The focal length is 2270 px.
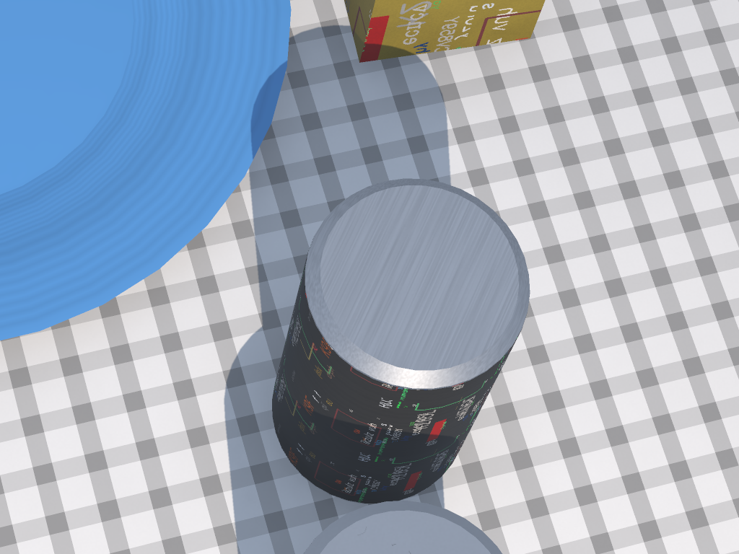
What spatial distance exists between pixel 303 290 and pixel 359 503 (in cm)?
11.7

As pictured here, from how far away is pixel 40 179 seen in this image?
2.563ft

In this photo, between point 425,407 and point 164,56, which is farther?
point 164,56

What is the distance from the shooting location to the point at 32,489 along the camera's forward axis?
744 mm

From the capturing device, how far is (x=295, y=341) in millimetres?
687

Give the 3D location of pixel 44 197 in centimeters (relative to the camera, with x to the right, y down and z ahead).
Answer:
(-11.1, -2.7, 77.7)

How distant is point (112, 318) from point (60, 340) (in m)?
0.019

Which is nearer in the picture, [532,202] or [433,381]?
[433,381]

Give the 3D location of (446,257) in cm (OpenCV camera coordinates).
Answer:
(2.2, -0.6, 66.0)

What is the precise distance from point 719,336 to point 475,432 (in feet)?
0.312

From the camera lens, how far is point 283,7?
0.807 meters

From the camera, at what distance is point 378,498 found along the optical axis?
0.746 metres

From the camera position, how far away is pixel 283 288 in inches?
30.79

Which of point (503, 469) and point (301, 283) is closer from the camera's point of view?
point (301, 283)

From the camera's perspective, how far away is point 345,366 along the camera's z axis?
2.139 ft

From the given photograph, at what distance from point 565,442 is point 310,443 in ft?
0.326

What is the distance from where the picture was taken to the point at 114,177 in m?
0.779
